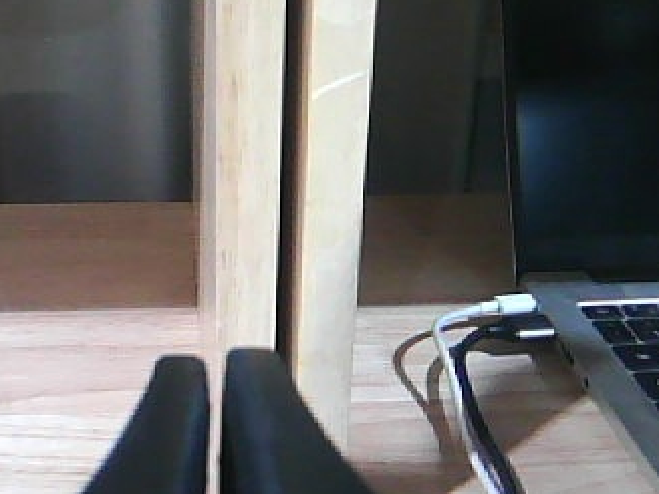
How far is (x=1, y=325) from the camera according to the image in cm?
46.0

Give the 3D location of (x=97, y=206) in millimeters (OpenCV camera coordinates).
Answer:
(-140, -24, 596)

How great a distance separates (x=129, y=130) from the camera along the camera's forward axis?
0.651 meters

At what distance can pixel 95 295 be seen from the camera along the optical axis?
492mm

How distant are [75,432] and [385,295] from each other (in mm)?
181

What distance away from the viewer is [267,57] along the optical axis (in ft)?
0.828

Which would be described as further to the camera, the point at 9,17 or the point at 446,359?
the point at 9,17

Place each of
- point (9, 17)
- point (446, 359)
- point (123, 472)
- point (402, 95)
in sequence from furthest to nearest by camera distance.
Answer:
1. point (402, 95)
2. point (9, 17)
3. point (446, 359)
4. point (123, 472)

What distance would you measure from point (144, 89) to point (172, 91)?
0.061 feet

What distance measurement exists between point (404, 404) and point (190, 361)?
0.321 meters

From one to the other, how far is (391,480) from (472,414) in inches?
1.63

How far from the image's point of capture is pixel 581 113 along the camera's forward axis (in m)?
0.510

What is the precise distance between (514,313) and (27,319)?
0.747 ft

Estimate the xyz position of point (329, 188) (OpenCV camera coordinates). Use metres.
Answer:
(0.000, -0.016, 0.276)

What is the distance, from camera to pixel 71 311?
476mm

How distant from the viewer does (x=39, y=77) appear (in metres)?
0.630

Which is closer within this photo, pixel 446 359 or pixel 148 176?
pixel 446 359

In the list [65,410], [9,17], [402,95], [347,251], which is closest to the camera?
[347,251]

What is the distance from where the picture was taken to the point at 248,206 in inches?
10.63

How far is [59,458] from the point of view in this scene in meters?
0.377

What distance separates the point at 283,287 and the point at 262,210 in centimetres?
3.4

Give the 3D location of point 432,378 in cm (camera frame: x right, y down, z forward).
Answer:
(4.4, 5.6, 44.7)

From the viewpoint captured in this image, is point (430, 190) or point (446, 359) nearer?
point (446, 359)
